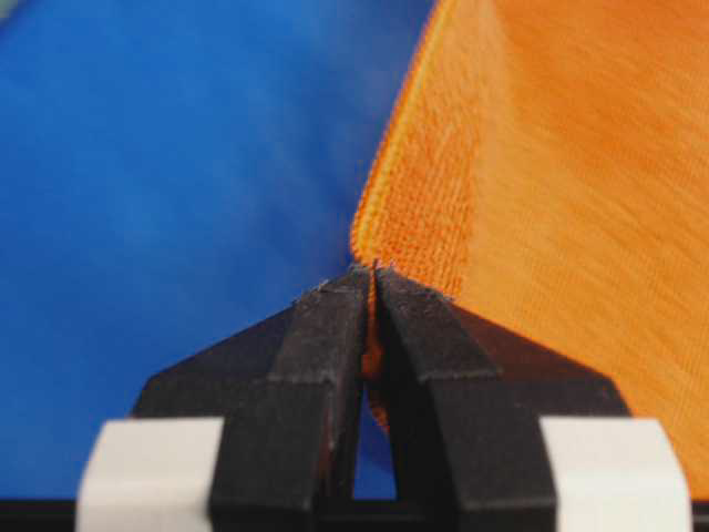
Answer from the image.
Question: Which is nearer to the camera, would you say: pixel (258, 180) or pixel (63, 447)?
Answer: pixel (63, 447)

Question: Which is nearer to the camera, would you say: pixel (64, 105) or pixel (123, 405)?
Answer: pixel (123, 405)

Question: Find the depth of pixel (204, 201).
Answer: about 0.239 m

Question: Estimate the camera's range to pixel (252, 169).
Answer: about 0.244 m

